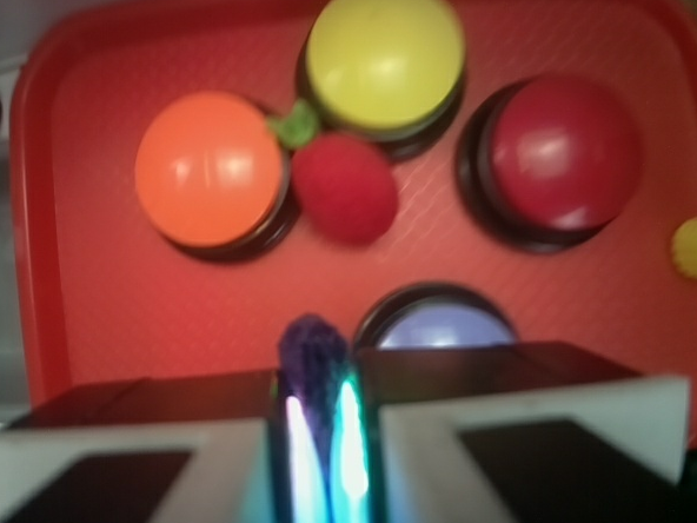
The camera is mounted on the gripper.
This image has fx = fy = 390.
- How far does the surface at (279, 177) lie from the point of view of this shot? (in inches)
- Around 6.9 in.
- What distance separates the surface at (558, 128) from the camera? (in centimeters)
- Looks like 16.5 cm.
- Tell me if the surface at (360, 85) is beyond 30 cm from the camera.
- no
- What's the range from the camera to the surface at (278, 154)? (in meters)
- Approximately 0.175 m.
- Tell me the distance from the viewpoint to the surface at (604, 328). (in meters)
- The camera is 0.201 m from the surface at (604, 328).
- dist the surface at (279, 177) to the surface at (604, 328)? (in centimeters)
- Roughly 18.2 cm in a straight line.
